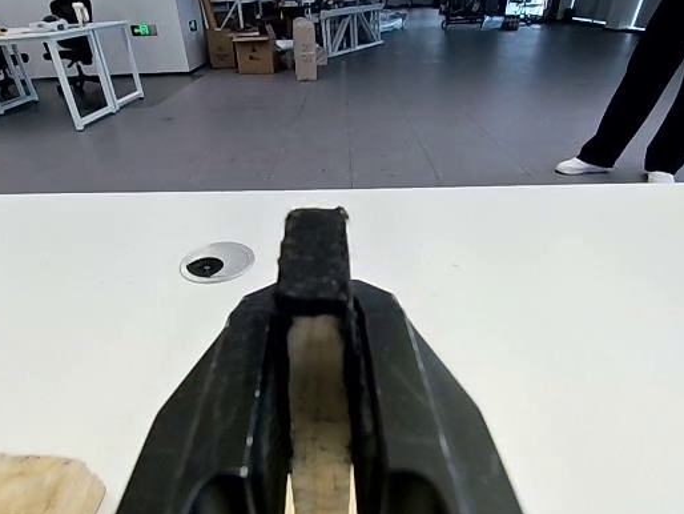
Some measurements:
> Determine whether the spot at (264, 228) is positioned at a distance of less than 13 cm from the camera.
nope
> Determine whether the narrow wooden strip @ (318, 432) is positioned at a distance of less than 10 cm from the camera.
yep
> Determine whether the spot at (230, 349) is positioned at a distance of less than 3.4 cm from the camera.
nope
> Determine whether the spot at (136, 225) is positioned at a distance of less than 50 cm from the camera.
yep
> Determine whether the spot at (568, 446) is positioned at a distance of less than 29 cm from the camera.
yep
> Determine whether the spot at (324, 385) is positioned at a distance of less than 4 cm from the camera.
nope
